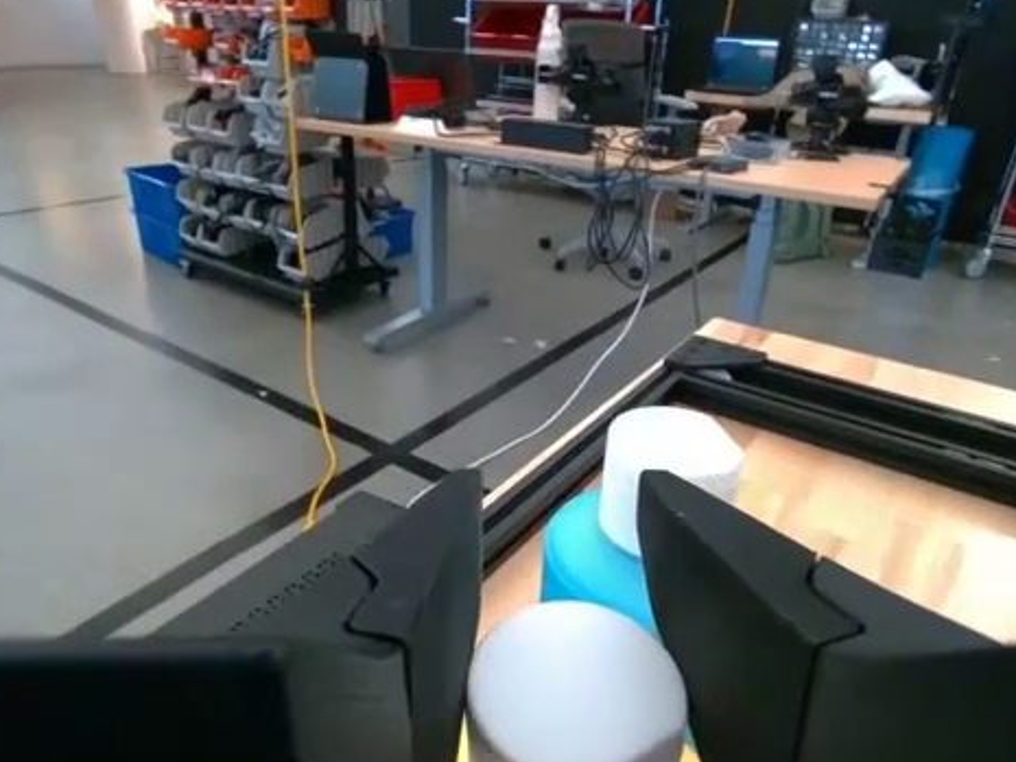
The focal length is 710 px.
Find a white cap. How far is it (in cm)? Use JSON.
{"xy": [577, 695], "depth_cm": 8.3}
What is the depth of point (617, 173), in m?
1.838
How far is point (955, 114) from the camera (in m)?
3.570
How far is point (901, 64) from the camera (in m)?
3.568
